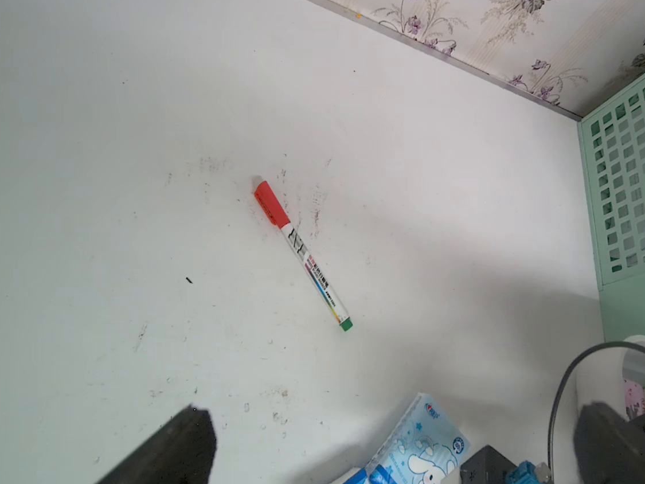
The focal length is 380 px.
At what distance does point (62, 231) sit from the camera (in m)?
0.320

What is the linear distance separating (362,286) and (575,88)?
1.556ft

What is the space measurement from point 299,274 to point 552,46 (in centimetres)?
46.5

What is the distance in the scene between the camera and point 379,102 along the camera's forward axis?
1.424ft

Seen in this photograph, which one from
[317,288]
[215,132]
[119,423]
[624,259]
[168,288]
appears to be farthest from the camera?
[624,259]

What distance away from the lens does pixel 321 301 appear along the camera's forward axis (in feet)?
1.141

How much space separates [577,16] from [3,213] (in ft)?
2.037

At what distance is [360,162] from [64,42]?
271mm

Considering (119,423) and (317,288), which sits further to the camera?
(317,288)

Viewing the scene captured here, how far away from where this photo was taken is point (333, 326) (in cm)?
34.4

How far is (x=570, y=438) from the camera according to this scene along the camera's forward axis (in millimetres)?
365

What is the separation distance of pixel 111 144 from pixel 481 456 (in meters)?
0.348

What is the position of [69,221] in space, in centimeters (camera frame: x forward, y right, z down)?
(32.3, -17.9, -1.7)

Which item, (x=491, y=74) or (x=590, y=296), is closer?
(x=590, y=296)

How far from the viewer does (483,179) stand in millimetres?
441

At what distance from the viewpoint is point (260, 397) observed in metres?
0.316

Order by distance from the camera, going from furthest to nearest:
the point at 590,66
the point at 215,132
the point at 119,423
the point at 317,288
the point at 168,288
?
the point at 590,66, the point at 215,132, the point at 317,288, the point at 168,288, the point at 119,423

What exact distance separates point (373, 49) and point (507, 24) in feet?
0.634

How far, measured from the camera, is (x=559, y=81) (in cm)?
52.2

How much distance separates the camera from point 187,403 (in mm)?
305

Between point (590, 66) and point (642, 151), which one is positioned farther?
point (590, 66)

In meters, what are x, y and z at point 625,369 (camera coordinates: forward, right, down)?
(0.356, 0.310, 0.123)

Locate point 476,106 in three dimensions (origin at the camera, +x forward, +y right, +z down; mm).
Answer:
(476, 206, -170)
